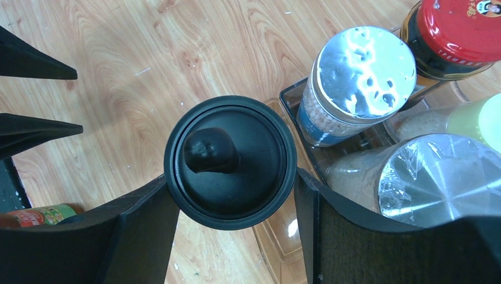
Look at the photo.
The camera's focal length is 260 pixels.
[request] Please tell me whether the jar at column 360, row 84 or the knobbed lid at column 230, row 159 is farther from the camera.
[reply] The jar, by depth.
